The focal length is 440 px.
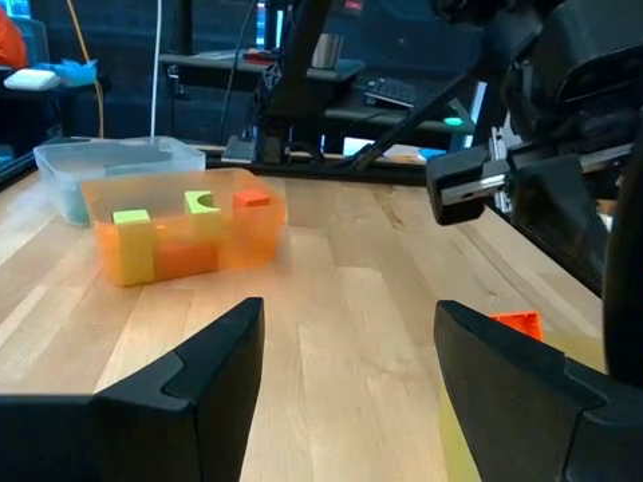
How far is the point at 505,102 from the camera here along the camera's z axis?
279 millimetres

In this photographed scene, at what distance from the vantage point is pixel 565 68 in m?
0.214

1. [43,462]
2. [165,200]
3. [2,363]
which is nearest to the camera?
[43,462]

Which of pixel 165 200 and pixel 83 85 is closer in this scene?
pixel 165 200

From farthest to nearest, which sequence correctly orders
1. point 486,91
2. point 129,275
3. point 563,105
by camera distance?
point 486,91 → point 129,275 → point 563,105

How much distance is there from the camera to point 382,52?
133.73 inches

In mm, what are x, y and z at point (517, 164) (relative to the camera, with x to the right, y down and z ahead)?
(107, -42, 243)

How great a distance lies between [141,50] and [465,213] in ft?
10.007

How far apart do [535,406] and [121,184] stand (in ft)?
1.562

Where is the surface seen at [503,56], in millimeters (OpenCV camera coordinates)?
(115, -117, 281)

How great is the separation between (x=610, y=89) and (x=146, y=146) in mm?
582

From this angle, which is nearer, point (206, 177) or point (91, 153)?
point (206, 177)

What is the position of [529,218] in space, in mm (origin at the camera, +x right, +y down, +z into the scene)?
(121, -13, 259)

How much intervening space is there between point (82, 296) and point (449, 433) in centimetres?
31.6

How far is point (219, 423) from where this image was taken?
6.8 centimetres

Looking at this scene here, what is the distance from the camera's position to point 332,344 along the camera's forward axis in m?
0.352

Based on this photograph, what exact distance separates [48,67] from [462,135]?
197.4 centimetres

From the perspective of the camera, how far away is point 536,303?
44.7 cm

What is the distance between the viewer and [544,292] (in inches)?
18.48

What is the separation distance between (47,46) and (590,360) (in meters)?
3.251

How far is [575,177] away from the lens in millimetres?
229

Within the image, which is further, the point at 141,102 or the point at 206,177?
the point at 141,102

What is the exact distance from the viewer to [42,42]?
2.478m
